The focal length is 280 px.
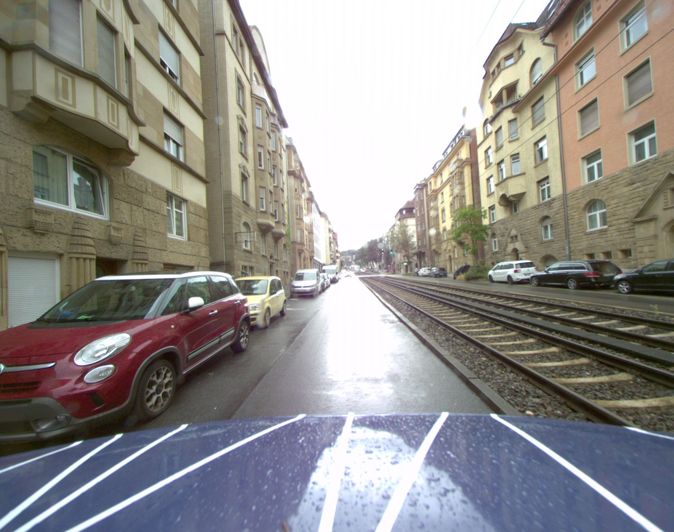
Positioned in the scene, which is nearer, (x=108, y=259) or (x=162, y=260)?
(x=108, y=259)

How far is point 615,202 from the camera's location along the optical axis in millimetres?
15966

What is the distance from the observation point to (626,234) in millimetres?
15358

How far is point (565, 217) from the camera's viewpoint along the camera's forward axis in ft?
65.6

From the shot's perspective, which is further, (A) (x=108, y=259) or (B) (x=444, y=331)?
(A) (x=108, y=259)

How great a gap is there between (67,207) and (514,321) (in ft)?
39.5

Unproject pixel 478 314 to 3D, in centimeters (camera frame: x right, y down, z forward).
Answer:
(484, 167, 920)

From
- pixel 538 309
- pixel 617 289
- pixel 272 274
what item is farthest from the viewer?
pixel 272 274

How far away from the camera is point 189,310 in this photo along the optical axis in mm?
3921

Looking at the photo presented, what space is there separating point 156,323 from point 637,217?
21931 mm

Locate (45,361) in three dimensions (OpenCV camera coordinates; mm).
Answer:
(-2674, 882, 2688)

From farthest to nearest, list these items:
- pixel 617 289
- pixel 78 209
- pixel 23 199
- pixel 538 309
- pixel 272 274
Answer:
pixel 272 274, pixel 617 289, pixel 538 309, pixel 78 209, pixel 23 199

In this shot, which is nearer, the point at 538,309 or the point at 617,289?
the point at 538,309

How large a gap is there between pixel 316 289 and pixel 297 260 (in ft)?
62.8

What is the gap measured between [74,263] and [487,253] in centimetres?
3481

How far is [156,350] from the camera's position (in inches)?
128

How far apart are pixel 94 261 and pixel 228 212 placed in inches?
375

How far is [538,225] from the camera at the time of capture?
2294cm

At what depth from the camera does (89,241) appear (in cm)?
774

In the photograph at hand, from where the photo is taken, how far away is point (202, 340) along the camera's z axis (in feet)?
13.8

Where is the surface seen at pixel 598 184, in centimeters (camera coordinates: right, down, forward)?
(1684, -521, 1710)

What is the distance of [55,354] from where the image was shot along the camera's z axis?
2776 millimetres

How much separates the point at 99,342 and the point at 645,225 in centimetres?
2231
